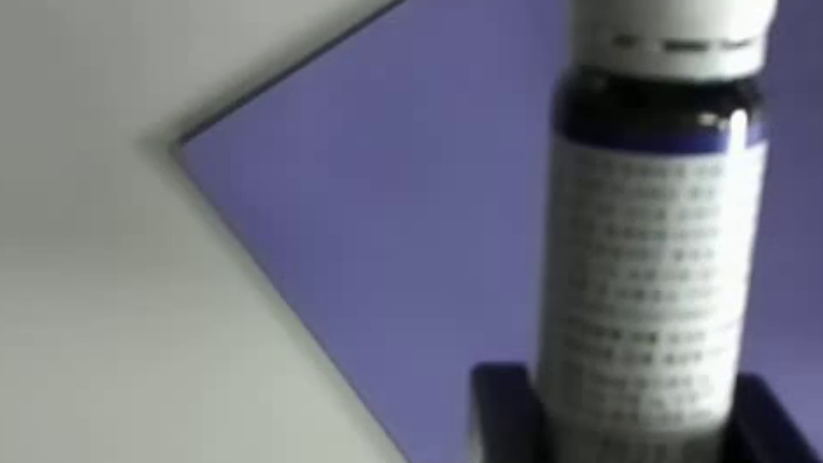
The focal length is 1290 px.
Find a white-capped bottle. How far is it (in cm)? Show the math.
Location: (658, 250)
Edges: (544, 249), (751, 267)
Apparent size = sqrt((751 - 544)^2 + (267 - 249)^2) = 208 px
Real size: about 2.5 cm
Distance = focal length * real size / apparent size = 1290 * 2.5 / 208 = 15.5 cm
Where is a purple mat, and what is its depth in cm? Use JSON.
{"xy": [401, 198], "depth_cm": 25.4}
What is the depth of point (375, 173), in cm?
25.1
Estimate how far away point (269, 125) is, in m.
0.247
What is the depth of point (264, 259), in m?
0.260
